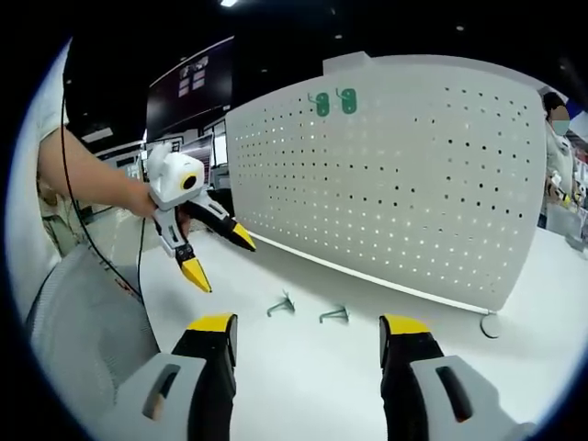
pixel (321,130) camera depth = 12 in
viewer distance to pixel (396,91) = 8 in
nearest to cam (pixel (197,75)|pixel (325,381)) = pixel (325,381)
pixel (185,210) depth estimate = 10 in
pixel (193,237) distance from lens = 23 in
